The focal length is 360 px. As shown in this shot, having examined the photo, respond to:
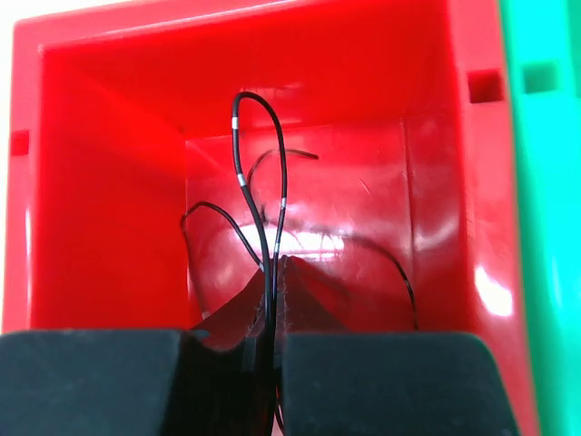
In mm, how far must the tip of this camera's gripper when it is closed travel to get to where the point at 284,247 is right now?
8

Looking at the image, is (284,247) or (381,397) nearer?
(381,397)

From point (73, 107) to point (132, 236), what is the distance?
0.143 feet

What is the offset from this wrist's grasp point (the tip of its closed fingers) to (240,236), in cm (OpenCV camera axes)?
(-1.7, -1.2, 0.4)

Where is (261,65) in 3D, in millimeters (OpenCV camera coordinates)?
(-9, -45, 104)

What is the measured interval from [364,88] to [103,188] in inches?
3.49

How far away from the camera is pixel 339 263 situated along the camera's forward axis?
0.479 feet

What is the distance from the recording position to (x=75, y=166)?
3.89 inches

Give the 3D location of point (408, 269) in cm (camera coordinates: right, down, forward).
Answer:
(4.6, 1.9, 14.0)

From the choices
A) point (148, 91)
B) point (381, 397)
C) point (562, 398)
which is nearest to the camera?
point (381, 397)

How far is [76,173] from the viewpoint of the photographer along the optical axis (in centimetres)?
9.9

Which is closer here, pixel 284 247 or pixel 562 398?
pixel 562 398

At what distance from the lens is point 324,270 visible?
0.15m

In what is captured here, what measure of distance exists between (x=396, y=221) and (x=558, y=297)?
0.08m

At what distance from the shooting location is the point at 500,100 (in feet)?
0.24

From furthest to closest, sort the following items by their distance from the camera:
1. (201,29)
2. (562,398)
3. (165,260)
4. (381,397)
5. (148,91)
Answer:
(165,260) > (148,91) > (201,29) > (562,398) > (381,397)

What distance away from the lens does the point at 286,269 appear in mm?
127

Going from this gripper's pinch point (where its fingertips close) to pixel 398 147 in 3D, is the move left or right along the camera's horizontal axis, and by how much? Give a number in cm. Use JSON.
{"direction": "right", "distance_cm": 4.9}

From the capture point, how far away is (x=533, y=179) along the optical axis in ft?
0.23

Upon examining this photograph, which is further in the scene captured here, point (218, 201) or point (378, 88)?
point (218, 201)

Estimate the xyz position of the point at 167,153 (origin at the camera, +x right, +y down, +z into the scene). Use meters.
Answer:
(-0.050, -0.027, 0.144)

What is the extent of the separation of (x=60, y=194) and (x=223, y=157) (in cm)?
7.4

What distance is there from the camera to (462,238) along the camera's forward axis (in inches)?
2.98

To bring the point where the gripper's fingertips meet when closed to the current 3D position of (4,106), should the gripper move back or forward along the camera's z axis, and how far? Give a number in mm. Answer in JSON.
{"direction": "forward", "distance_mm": 47}

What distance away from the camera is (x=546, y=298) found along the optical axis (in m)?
0.07

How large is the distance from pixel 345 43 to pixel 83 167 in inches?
3.17
